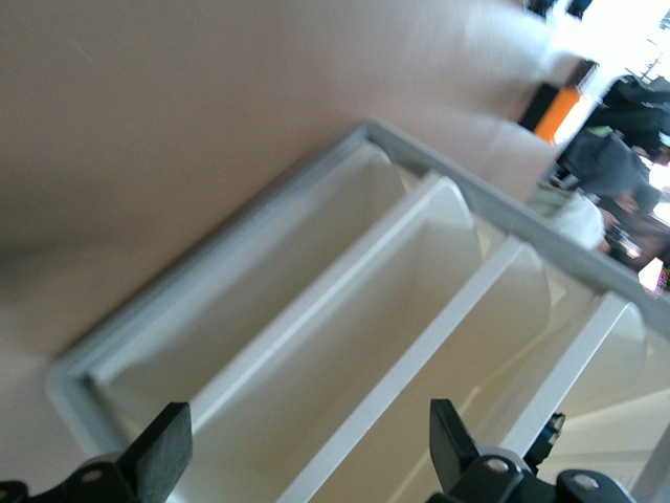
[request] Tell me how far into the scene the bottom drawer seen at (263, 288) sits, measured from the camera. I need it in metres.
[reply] ~0.292 metres
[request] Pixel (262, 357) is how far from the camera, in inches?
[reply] ~8.7 inches
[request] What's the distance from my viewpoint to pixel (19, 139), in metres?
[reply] ~0.158 metres
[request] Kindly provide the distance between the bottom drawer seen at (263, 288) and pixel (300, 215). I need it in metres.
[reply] ~0.059 metres
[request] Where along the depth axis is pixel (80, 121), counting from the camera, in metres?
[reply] ~0.170 metres
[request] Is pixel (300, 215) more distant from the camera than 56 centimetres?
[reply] No
